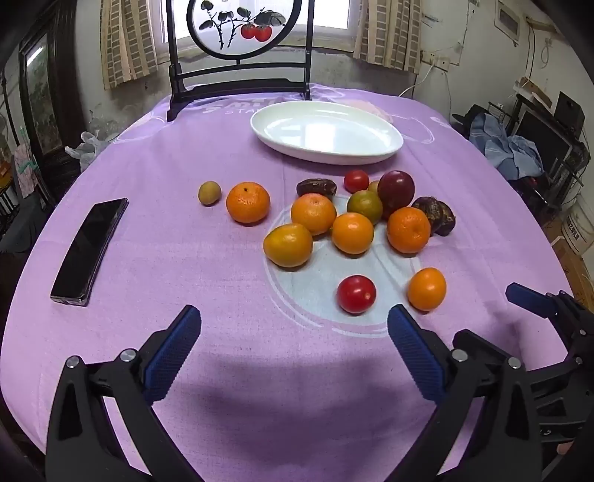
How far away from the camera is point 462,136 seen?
45.5 centimetres

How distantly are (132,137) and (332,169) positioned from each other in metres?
0.434

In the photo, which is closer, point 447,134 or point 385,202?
point 385,202

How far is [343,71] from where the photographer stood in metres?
0.910

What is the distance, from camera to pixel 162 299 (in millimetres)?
173

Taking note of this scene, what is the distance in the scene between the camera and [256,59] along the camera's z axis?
85.1cm

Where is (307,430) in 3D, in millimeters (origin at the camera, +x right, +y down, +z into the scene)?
(10, 125, 116)

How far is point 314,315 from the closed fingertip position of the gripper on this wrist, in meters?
0.049

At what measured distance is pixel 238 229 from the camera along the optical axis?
22.6cm

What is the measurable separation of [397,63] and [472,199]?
2.957ft

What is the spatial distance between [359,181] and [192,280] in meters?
0.211

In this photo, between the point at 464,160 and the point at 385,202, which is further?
the point at 464,160

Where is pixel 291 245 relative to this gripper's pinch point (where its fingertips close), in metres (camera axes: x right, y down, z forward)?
(-0.001, -0.034, 0.050)

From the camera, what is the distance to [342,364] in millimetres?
146

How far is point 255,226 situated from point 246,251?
0.107 ft

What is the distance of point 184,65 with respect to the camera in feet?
2.660

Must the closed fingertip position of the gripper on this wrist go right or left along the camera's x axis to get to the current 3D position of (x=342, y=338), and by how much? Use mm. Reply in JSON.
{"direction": "right", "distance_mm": 38}

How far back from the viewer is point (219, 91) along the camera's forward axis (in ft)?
1.548

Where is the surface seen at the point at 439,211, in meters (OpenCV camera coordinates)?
(0.157, -0.036, 0.208)

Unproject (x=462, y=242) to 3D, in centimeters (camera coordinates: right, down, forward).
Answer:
(20.9, -0.2, 22.5)

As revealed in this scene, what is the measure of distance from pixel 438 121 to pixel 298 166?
0.499 metres

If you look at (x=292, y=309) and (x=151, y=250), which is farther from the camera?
(x=151, y=250)

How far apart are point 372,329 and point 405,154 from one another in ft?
1.062

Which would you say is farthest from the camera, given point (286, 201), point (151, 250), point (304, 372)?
point (286, 201)

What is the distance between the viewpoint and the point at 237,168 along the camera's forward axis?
0.293 meters

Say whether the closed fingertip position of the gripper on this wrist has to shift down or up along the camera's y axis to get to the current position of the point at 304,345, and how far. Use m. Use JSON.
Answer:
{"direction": "down", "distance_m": 0.039}

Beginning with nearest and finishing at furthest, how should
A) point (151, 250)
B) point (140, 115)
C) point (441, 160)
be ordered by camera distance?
point (151, 250) < point (441, 160) < point (140, 115)
